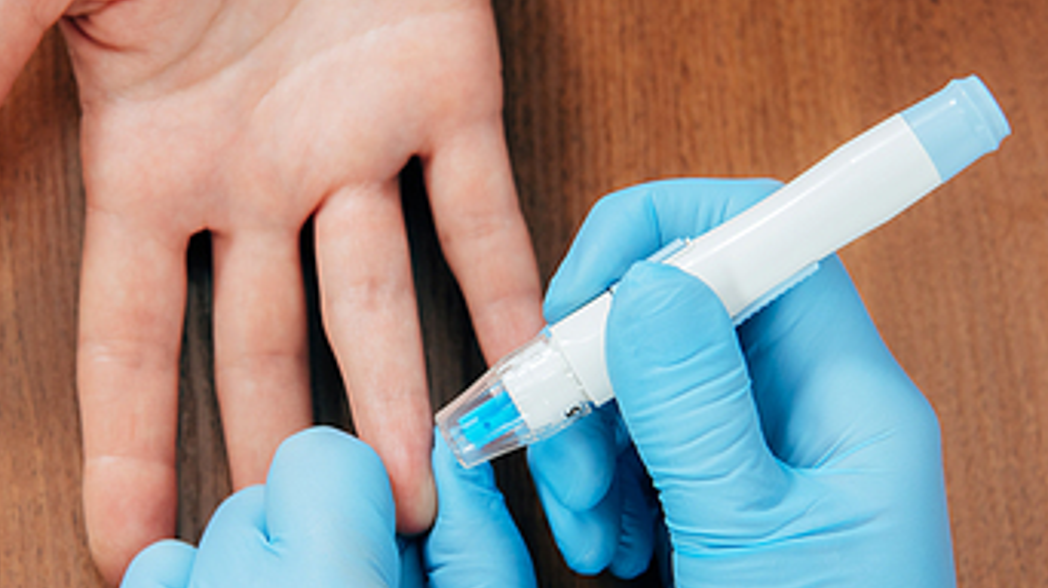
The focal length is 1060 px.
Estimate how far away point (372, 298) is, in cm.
25.2
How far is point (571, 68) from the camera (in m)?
0.276
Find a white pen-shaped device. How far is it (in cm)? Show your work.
Position in the image: (733, 261)
Edge pixels: (445, 439), (991, 102)
Size in pixels = √((991 − 445)² + (439 − 102)²) = 642 px
Physical size ≈ 12.4 cm
Distance = focal length × physical size / size in pixels = 1060 × 12.4 / 642 = 20.5 cm
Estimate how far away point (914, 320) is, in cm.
27.0
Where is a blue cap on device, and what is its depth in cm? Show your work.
Position in the image: (957, 124)
Edge pixels: (923, 145), (994, 99)
Size in pixels = √((994 − 923)² + (145 − 99)²) = 85 px
Physical size ≈ 1.6 cm
Distance = focal length × physical size / size in pixels = 1060 × 1.6 / 85 = 20.0 cm
